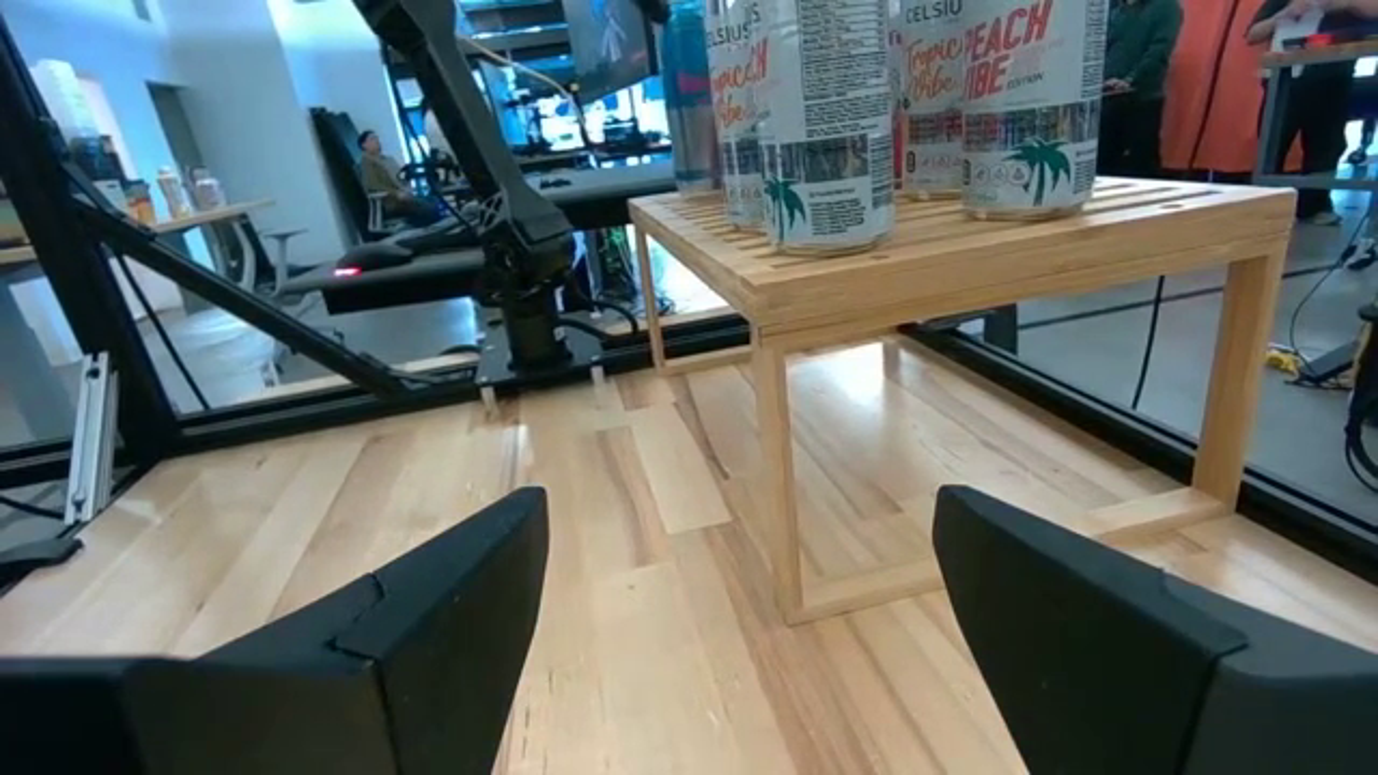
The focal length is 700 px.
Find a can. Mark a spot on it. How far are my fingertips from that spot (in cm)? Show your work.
Where the fingertips would meet: at (748, 510), depth ≈ 10.9 cm
Can: at (1036, 39), depth ≈ 28.4 cm
Forward = object depth − fingertip depth = 28.4 − 10.9 = 17.5 cm
Right of the fingertips ≈ 13.6 cm
Down from the fingertips ≈ -16.3 cm
Distance = √(forward² + right² + down²) = √(17.5² + 13.6² + (-16.3)²) = 27.5 cm
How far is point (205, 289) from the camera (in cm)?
60.1
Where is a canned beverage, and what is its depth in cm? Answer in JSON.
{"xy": [735, 82], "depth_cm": 34.7}
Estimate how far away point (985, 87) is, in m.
0.301
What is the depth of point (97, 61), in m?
3.592
